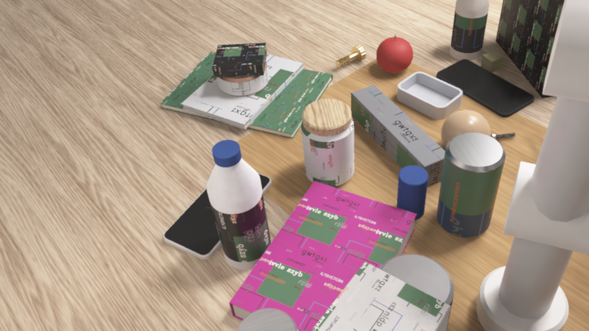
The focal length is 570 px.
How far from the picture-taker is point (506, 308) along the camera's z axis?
0.594 m

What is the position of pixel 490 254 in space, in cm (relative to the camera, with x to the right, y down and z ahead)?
(23.6, 10.8, 68.8)

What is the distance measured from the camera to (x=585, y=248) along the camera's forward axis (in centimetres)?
48.0

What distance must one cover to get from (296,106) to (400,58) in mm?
190

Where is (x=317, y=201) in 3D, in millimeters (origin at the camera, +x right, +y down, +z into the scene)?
(30, 47, 735)

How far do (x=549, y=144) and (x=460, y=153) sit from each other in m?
0.226

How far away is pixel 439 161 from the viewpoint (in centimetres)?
75.2

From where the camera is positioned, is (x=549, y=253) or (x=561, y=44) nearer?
(x=561, y=44)

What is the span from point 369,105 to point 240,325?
1.399 ft

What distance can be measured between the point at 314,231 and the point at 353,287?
27.0 cm

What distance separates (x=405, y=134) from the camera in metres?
0.793

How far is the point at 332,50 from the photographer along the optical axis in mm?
1046

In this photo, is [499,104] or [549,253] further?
[499,104]

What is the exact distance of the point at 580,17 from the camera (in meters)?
0.322

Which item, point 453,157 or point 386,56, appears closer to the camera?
point 453,157

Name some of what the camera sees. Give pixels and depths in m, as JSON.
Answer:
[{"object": "phone", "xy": [486, 88], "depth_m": 0.912}, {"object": "book", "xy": [322, 253], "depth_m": 0.674}, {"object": "box", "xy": [240, 60], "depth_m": 0.906}]

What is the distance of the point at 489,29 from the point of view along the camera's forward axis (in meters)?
1.054

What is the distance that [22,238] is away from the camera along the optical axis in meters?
0.770
